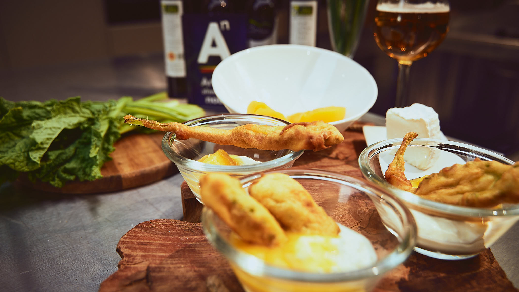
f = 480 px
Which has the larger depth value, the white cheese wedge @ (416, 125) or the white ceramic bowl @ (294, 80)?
white ceramic bowl
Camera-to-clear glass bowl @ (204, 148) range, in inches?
15.9
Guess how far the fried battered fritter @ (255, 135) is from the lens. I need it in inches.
14.3
